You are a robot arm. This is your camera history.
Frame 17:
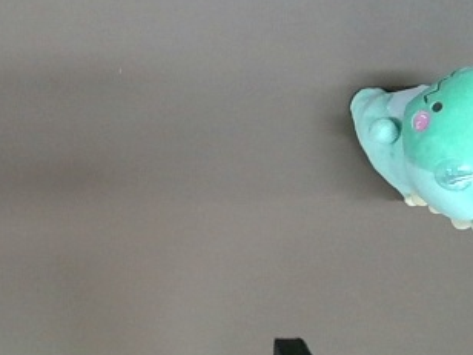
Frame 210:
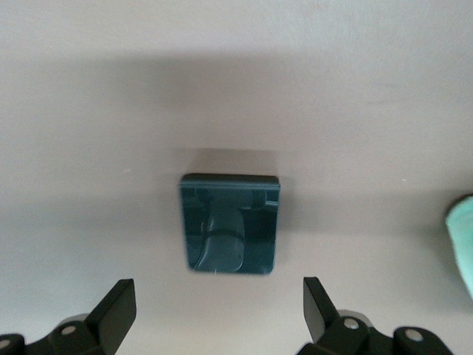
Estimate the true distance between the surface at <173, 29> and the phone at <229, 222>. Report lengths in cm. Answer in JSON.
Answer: {"answer_cm": 13.7}
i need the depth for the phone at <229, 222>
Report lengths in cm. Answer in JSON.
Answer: {"answer_cm": 21.9}
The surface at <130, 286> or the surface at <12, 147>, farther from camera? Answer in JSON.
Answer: {"answer": "surface at <12, 147>"}
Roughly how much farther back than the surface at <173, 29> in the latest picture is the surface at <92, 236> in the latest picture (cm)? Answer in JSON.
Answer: {"answer_cm": 7.6}
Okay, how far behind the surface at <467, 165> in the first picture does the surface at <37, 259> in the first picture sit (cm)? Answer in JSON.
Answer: {"answer_cm": 17.6}
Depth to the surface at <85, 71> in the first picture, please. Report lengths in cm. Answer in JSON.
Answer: {"answer_cm": 60.3}
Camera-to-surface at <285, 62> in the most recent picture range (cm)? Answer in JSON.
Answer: {"answer_cm": 18.0}
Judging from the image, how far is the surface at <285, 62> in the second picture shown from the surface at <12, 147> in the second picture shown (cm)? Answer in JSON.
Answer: {"answer_cm": 21.3}
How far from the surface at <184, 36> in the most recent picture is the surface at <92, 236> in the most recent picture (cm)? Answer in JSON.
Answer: {"answer_cm": 18.6}
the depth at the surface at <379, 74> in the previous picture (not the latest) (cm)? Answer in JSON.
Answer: {"answer_cm": 64.0}
